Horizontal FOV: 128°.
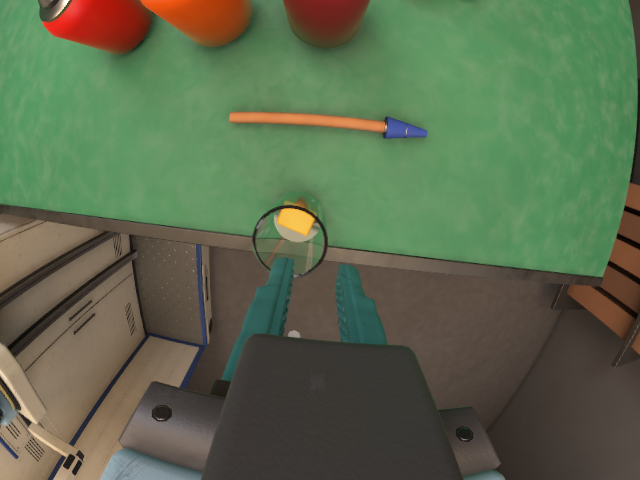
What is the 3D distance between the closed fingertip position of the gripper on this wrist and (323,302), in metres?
1.215

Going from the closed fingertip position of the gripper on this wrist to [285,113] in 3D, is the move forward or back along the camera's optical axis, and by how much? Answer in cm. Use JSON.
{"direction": "forward", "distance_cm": 18.4}

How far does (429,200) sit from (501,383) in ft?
6.529

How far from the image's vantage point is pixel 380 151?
38.0 centimetres

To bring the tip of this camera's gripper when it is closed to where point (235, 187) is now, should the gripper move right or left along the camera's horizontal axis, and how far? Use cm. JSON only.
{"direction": "left", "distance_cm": 11.9}

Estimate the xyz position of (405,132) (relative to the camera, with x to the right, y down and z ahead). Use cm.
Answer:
(11.4, -14.3, 35.4)

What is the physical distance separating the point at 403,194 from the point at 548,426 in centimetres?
209.1

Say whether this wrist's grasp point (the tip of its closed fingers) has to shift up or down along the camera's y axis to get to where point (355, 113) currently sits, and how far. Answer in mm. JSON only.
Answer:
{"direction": "up", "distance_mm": 192}

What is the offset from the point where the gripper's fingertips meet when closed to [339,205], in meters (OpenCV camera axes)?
(0.031, -0.069, 0.238)

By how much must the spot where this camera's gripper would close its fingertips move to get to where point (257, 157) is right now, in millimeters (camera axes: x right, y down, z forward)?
(-84, -135, 215)

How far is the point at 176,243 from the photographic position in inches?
42.62

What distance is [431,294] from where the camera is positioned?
1.342m

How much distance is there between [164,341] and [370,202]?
1288 mm

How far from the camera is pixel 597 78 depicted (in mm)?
312

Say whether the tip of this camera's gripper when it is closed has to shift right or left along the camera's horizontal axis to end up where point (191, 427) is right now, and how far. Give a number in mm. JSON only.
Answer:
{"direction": "left", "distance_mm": 23}

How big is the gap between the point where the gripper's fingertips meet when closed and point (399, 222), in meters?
0.278

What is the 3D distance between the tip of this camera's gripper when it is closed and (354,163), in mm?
257

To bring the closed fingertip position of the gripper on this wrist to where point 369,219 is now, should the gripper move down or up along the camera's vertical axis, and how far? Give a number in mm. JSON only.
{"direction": "up", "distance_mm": 50}

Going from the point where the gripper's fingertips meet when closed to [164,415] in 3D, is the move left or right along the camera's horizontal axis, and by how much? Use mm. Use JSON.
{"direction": "left", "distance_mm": 30}

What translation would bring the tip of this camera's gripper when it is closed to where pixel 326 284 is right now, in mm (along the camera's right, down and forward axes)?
(33, 186, 1151)
